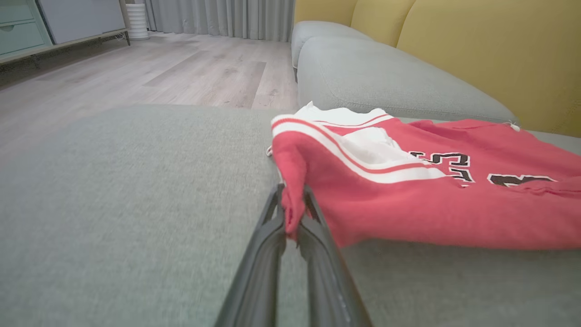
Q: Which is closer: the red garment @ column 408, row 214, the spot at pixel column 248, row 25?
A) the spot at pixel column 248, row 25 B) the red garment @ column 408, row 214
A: B
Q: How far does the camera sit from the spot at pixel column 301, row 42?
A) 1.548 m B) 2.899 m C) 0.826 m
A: A
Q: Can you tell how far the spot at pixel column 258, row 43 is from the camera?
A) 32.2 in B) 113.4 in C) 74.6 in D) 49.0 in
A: B
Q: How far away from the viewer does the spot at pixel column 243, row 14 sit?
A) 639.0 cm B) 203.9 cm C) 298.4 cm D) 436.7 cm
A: C
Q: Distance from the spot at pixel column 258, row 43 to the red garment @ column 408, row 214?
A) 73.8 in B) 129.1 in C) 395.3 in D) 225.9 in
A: B
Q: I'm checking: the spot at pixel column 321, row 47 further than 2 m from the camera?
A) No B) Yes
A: A
